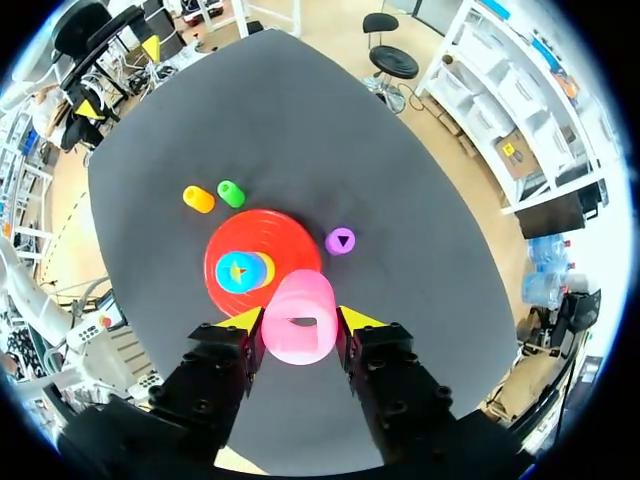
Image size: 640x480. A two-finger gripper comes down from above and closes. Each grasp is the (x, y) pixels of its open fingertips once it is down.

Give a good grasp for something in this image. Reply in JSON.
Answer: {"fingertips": [[222, 207], [244, 184]]}

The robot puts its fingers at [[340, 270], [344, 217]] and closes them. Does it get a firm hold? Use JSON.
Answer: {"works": true}

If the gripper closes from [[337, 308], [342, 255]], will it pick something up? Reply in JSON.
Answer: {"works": false, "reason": "finger_hits_object"}

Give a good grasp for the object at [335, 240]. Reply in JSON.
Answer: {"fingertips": [[328, 226], [348, 258]]}

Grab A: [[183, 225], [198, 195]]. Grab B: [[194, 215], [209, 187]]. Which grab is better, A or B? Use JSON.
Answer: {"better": "B", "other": "finger_hits_object"}

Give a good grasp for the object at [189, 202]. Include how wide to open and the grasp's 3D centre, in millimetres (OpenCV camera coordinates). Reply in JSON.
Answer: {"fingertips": [[193, 215], [209, 187]], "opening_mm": 50, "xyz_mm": [-162, -49, 292]}

